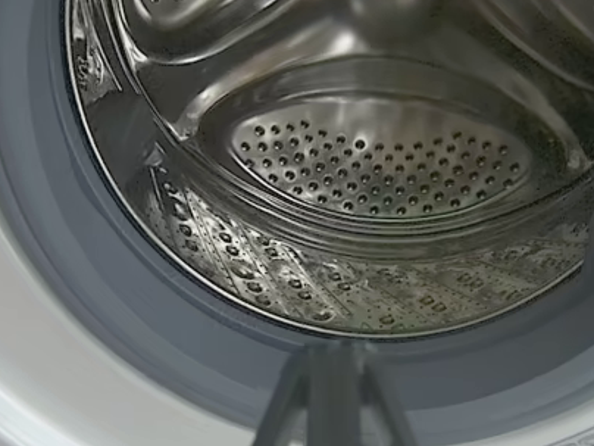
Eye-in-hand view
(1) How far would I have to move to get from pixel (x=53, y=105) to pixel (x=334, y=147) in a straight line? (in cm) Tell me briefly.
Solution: approx 38.6 cm
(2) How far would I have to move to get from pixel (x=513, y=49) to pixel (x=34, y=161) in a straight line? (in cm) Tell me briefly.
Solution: approx 45.5 cm
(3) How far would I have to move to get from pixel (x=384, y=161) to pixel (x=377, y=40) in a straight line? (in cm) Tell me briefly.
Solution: approx 11.7 cm
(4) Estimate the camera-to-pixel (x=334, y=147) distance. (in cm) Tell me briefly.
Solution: It's about 72.8 cm away.
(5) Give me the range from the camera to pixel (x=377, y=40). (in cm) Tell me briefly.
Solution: Roughly 67.1 cm from the viewpoint.
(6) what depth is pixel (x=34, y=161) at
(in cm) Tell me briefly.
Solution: Estimated at 33.9 cm.
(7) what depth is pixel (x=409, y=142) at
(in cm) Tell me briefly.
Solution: That's 71.5 cm.
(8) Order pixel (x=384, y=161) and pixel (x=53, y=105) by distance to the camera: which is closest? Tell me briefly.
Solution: Pixel (x=53, y=105) is nearer the lens.
